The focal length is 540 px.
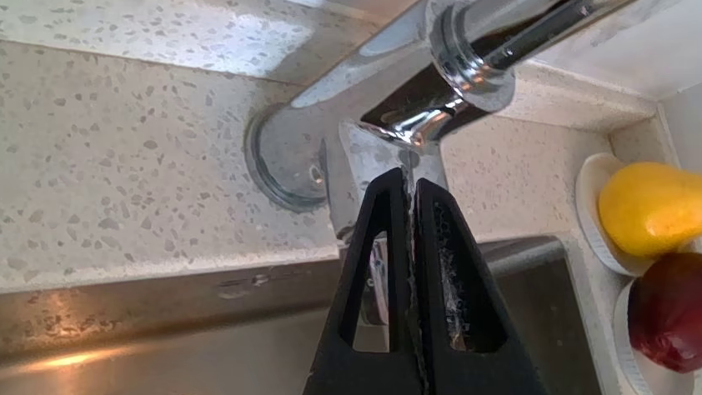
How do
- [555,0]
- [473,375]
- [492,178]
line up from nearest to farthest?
[473,375] → [555,0] → [492,178]

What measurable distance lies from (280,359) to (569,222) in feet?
0.874

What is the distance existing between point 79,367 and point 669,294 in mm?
427

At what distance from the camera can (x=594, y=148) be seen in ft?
1.669

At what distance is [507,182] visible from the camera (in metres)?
0.406

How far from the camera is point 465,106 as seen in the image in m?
0.202

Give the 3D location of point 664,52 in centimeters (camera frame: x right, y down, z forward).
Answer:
(22.8, -10.6, 39.4)

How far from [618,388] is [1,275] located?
0.414 meters

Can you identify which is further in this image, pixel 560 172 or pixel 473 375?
pixel 560 172

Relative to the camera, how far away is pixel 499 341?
87 mm

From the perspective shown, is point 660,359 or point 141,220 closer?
point 141,220

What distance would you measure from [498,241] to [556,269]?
90 mm

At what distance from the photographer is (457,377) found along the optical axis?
3.14 inches

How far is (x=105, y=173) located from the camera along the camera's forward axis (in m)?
0.211

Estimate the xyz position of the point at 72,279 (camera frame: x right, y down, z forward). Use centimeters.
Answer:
(-9.9, 2.9, 19.0)

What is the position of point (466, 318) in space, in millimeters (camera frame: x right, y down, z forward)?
(20, 21, 95)

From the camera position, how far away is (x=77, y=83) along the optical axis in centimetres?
21.6

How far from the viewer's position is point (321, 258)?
27.2 centimetres

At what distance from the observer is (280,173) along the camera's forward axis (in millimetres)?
256

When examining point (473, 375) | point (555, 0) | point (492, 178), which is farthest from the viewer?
point (492, 178)

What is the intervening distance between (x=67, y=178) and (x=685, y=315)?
409 millimetres

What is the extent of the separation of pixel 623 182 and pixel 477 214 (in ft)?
0.534
